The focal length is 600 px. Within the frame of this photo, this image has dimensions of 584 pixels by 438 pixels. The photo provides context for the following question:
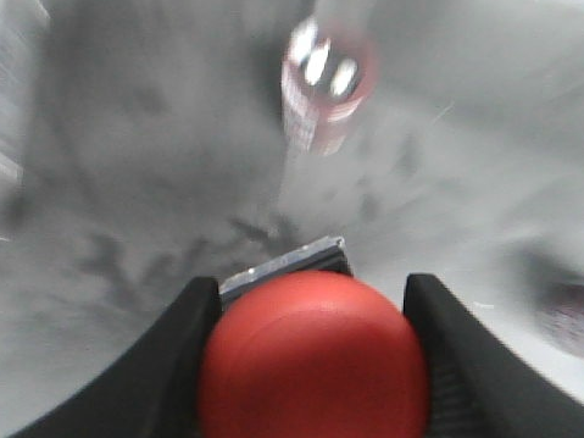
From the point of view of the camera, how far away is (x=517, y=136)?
248mm

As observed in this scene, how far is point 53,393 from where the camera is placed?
252mm

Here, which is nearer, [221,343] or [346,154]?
[221,343]

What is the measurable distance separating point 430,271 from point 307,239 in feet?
0.17

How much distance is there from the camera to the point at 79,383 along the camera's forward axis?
0.830 ft

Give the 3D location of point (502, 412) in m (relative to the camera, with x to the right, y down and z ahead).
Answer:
(0.025, 0.023, 0.074)

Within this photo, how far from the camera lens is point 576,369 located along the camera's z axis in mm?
235

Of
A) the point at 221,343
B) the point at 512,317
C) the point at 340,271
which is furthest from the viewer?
the point at 512,317

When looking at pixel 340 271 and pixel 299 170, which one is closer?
pixel 340 271

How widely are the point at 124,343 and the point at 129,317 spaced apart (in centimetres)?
1.0

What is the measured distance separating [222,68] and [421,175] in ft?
0.31

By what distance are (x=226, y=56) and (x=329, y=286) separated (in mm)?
172

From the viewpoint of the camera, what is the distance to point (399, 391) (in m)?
0.09

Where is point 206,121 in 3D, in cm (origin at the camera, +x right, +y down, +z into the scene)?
(-3.5, -4.0, 24.7)

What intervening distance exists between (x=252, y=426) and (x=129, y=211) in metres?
0.16

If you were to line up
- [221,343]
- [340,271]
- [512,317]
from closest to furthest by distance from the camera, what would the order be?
1. [221,343]
2. [340,271]
3. [512,317]

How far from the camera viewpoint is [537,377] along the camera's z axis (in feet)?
0.28

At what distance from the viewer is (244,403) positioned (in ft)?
0.32

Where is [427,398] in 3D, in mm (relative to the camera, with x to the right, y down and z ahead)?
(21, 28, 97)

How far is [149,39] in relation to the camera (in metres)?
0.25

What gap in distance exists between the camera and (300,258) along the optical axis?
16.3 centimetres

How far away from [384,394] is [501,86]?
0.19m

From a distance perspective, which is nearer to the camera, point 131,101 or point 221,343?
point 221,343
